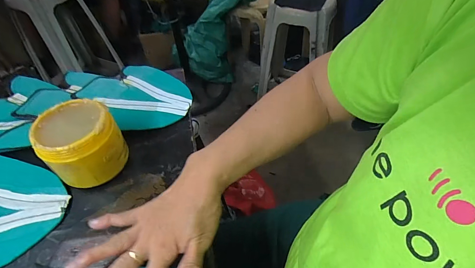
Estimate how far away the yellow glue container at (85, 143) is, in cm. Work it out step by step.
Endpoints: (57, 104), (101, 185)
True span ≈ 12.3 cm
Apparent span = sqrt((101 - 57)^2 + (185 - 104)^2) = 92 px
Focal length ≈ 280 px
Depth = focal length * true span / apparent span = 280 * 12.3 / 92 = 37.4 cm
